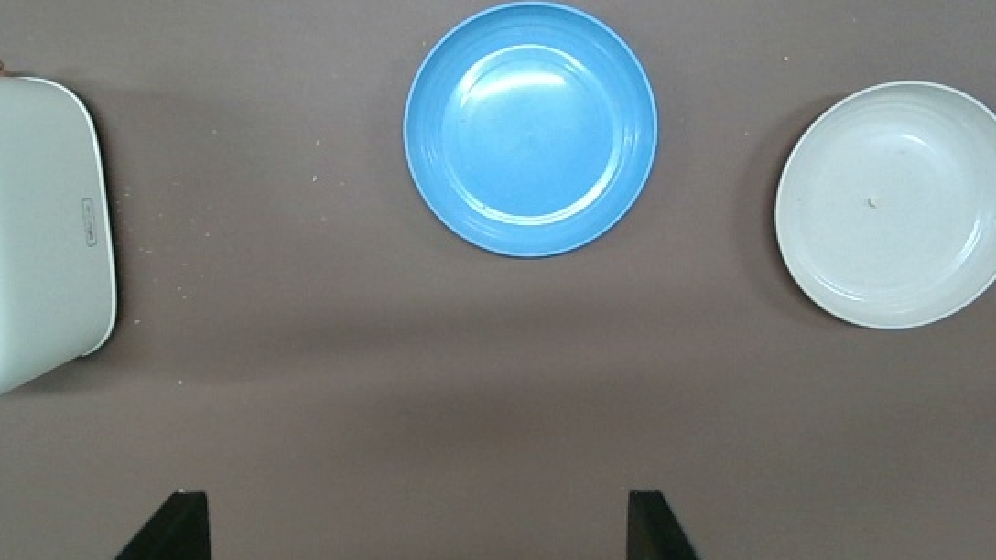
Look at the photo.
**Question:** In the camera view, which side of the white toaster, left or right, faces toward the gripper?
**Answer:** Right.

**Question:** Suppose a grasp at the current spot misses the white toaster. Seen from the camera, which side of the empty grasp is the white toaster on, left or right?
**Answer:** Left.

